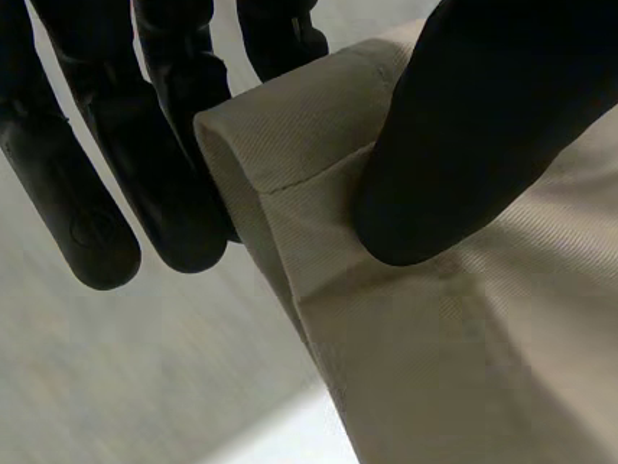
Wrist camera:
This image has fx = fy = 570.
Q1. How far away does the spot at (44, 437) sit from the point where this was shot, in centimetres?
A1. 48.4 centimeters

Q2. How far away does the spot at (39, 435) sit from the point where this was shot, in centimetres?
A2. 48.3 centimeters

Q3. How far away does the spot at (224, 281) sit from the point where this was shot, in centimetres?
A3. 55.2 centimeters

